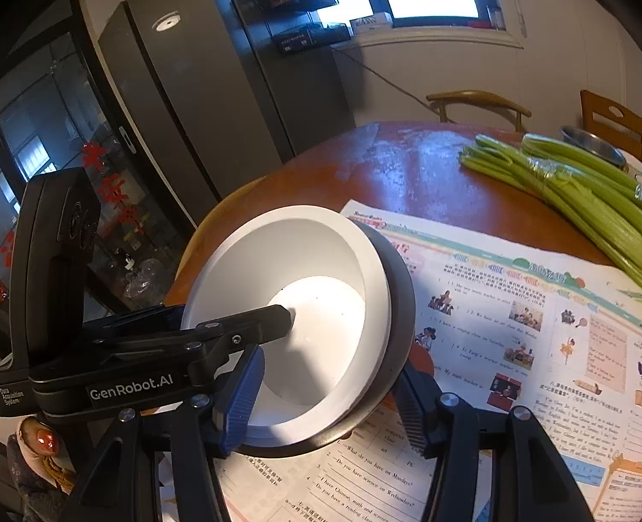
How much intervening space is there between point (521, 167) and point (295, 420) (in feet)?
1.327

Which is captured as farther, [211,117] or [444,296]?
[211,117]

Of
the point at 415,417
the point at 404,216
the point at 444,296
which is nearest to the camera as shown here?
the point at 415,417

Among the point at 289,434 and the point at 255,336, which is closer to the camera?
the point at 289,434

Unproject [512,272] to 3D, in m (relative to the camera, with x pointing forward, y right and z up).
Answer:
(0.210, 0.191, -0.007)

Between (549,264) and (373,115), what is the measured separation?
127.9 cm

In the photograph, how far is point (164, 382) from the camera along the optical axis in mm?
74

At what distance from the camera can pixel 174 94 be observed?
79.7cm

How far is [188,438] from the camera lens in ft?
0.173

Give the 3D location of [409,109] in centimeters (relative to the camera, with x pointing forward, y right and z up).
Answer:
(110.7, 43.8, 77.3)

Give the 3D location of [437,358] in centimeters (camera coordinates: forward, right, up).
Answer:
(18.3, 9.3, -7.7)

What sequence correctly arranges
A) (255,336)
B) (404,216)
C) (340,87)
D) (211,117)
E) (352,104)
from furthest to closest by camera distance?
(352,104) > (340,87) > (211,117) > (404,216) > (255,336)

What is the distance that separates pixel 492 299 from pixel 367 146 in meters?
0.425

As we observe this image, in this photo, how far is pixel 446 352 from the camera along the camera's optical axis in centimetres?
18.3

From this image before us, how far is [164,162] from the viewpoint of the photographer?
119.6cm

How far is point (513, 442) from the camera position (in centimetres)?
4.4

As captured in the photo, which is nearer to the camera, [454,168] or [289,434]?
[289,434]

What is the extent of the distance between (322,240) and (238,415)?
89 mm

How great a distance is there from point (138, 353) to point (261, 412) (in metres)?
0.065

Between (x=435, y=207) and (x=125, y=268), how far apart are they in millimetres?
1493

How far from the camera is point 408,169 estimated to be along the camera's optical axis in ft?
1.318

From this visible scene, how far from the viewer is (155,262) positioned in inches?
50.60

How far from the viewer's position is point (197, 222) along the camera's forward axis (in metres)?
1.551
